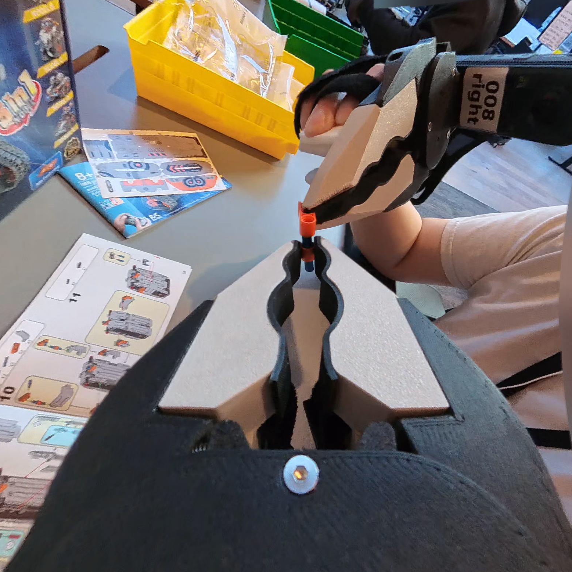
Between the surface at 531,51 and the surface at 549,113, the one more in the foreground is the surface at 549,113.
The distance between the camera and the surface at 144,216 comes out to 40.1 centimetres.
In this photo, of the surface at 63,67 and the surface at 194,24, the more distant one is the surface at 194,24.
For the surface at 127,203 versus the surface at 466,25, closer to the camera is the surface at 127,203.
A string stretched from the surface at 531,51 to the surface at 63,67 would measure 417.4 centimetres.
A string stretched from the surface at 127,203 to the surface at 144,216 would measure 2.8 centimetres.
distance from the surface at 466,25 to the surface at 549,113 is roughly 101.3 centimetres
